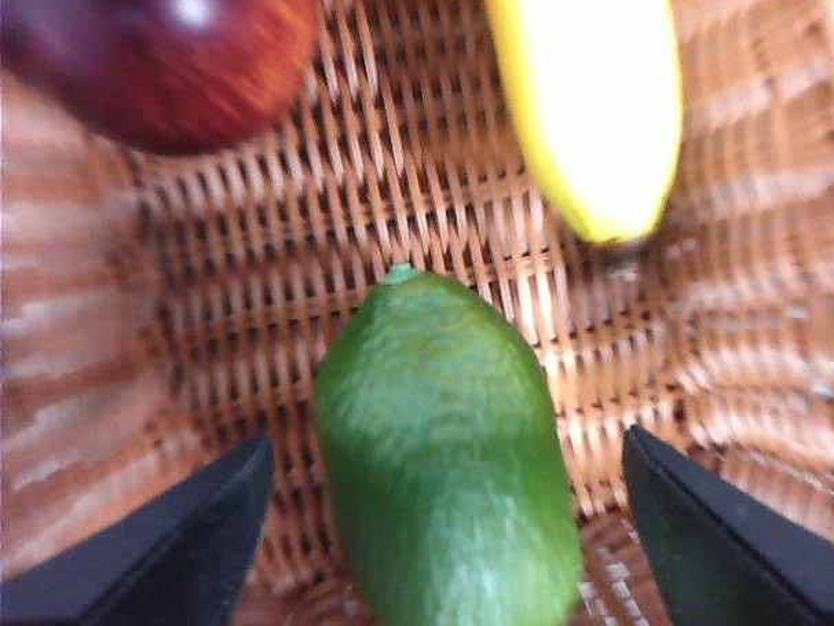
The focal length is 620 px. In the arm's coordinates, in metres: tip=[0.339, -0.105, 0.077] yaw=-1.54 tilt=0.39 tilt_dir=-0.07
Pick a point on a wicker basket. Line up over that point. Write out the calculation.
Wicker basket: at (414, 172)
Spot straight below the gripper: (455, 446)
Gap right in the image ≈ -0.009 m
Gap up in the image ≈ 0.065 m
Image right, in the arm's axes = (cos(yaw), sin(yaw)) = (cos(-1.54), sin(-1.54)) = (0.031, -1.000)
Image up, in the arm's axes = (-sin(yaw), cos(yaw)) = (1.000, 0.031)
Move = gap right × image right + gap up × image up = -0.009 × (0.031, -1.000) + 0.065 × (1.000, 0.031) = (0.065, 0.011) m
Target = tip + move = (0.339, -0.105) + (0.065, 0.011) = (0.404, -0.094) m
Length of the move = √(0.065² + 0.011²) = 0.066 m
Lined up before moving (within 0.02 m)? 0.066 ≥ 0.02, so no
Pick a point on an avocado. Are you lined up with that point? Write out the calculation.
Avocado: at (447, 462)
Spot straight below the gripper: (455, 446)
Gap right in the image ≈ -0.002 m
Gap up in the image ≈ -0.002 m
Image right, in the arm's axes = (cos(yaw), sin(yaw)) = (cos(-1.54), sin(-1.54)) = (0.031, -1.000)
Image up, in the arm's axes = (-sin(yaw), cos(yaw)) = (1.000, 0.031)
Move = gap right × image right + gap up × image up = -0.002 × (0.031, -1.000) + (-0.002) × (1.000, 0.031) = (-0.002, 0.002) m
Target = tip + move = (0.339, -0.105) + (-0.002, 0.002) = (0.337, -0.103) m
Length of the move = √((-0.002)² + 0.002²) = 0.003 m
Lined up (within 0.02 m)? 0.003 < 0.02, so yes
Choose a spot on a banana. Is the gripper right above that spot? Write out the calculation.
Banana: at (585, 90)
Spot straight below the gripper: (455, 446)
Gap right in the image ≈ 0.029 m
Gap up in the image ≈ 0.074 m
Image right, in the arm's axes = (cos(yaw), sin(yaw)) = (cos(-1.54), sin(-1.54)) = (0.031, -1.000)
Image up, in the arm's axes = (-sin(yaw), cos(yaw)) = (1.000, 0.031)
Move = gap right × image right + gap up × image up = 0.029 × (0.031, -1.000) + 0.074 × (1.000, 0.031) = (0.075, -0.027) m
Target = tip + move = (0.339, -0.105) + (0.075, -0.027) = (0.414, -0.132) m
Length of the move = √(0.075² + (-0.027)²) = 0.080 m
Lined up (within 0.02 m)? 0.080 ≥ 0.02, so no
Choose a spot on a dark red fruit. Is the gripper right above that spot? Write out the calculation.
Dark red fruit: at (153, 48)
Spot straight below the gripper: (455, 446)
Gap right in the image ≈ -0.054 m
Gap up in the image ≈ 0.074 m
Image right, in the arm's axes = (cos(yaw), sin(yaw)) = (cos(-1.54), sin(-1.54)) = (0.031, -1.000)
Image up, in the arm's axes = (-sin(yaw), cos(yaw)) = (1.000, 0.031)
Move = gap right × image right + gap up × image up = -0.054 × (0.031, -1.000) + 0.074 × (1.000, 0.031) = (0.072, 0.056) m
Target = tip + move = (0.339, -0.105) + (0.072, 0.056) = (0.411, -0.049) m
Length of the move = √(0.072² + 0.056²) = 0.091 m
Lined up (within 0.02 m)? 0.091 ≥ 0.02, so no
